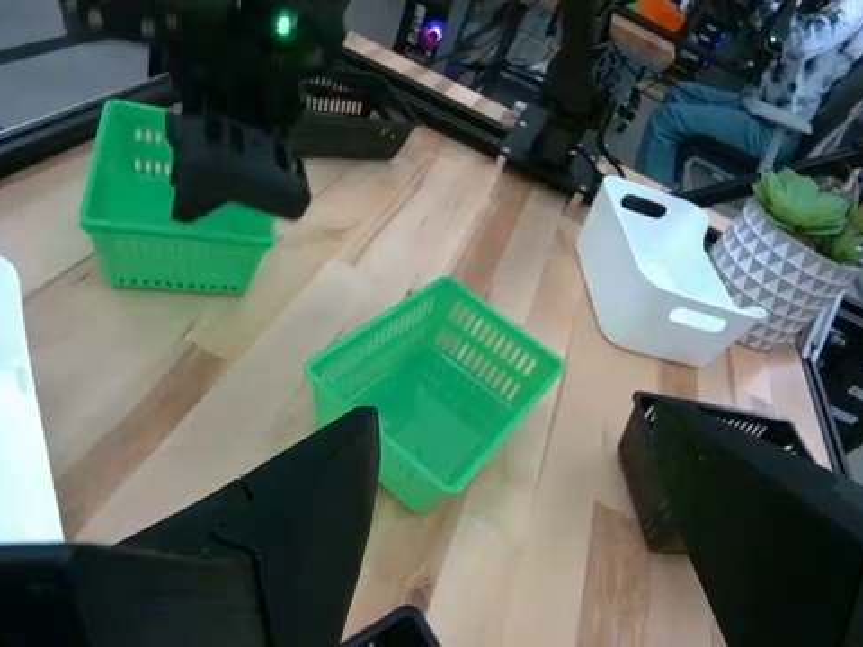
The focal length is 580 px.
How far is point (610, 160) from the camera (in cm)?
82.1
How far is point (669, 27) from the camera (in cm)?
198.3
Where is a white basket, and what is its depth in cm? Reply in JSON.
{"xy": [669, 317], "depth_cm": 52.3}
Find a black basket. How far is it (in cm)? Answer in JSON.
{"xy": [358, 123], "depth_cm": 59.1}
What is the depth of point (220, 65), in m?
0.264
